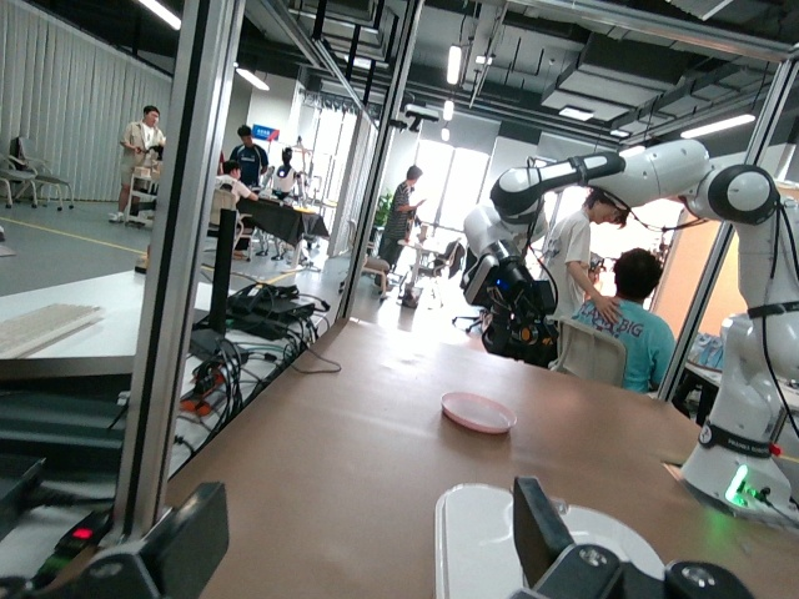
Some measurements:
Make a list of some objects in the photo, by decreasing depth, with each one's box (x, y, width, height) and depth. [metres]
pink plate: [442, 392, 75, 42], 1.139 m
white keyboard: [0, 303, 101, 56], 0.977 m

